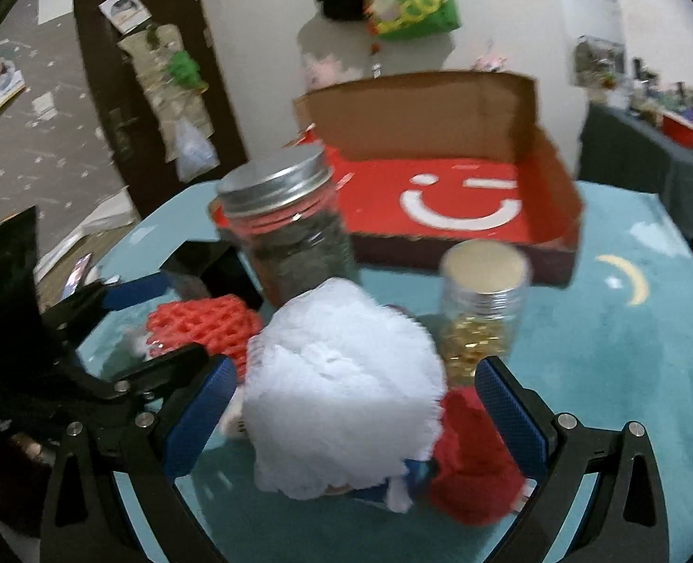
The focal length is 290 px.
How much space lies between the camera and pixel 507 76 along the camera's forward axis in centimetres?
26.4

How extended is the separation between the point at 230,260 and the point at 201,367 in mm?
101

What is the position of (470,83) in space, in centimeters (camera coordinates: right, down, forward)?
(16.4, -26.6, 29.7)

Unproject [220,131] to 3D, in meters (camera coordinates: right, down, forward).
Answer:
(-0.725, -0.846, 1.384)

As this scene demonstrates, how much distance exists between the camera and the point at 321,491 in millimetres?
91

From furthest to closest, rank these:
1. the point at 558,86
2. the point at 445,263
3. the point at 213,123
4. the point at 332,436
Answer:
the point at 213,123, the point at 558,86, the point at 445,263, the point at 332,436

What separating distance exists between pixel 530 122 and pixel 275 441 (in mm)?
434

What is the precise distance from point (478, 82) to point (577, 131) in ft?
3.249

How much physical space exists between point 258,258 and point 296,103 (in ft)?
1.260

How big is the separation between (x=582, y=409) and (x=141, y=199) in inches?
58.96

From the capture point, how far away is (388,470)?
0.088m

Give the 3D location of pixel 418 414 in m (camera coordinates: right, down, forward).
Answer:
(0.025, 0.047, 0.092)

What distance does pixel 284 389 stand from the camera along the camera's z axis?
0.303 feet

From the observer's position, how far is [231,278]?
210mm

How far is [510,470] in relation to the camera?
89 mm

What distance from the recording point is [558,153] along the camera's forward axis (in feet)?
0.617

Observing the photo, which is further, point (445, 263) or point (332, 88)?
point (332, 88)

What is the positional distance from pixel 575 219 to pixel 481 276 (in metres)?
0.104

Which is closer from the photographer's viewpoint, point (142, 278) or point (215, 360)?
point (215, 360)

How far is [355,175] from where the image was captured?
16.03 inches

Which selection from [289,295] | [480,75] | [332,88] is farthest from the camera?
[332,88]

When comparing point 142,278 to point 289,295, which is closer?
point 289,295

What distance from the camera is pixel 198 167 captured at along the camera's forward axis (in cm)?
119.4
